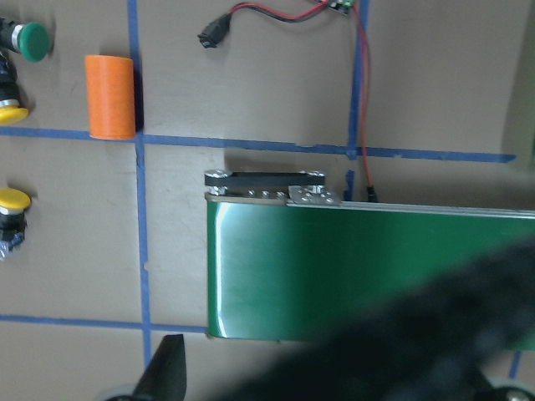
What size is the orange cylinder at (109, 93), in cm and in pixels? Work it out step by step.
Actual size: about 8.1 cm
Edge pixels: (108, 56), (111, 139)
Size in pixels = sqrt((111 - 108)^2 + (139 - 56)^2) = 83 px
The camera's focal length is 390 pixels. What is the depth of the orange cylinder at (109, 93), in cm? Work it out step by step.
Distance = focal length * actual size / size in pixels = 390 * 8.1 / 83 = 38.1 cm
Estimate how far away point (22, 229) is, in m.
0.46
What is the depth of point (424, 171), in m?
0.44
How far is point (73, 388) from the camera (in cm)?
52.9
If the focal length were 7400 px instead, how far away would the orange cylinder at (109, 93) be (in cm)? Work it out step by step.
Distance = focal length * actual size / size in pixels = 7400 * 8.1 / 83 = 722.2 cm
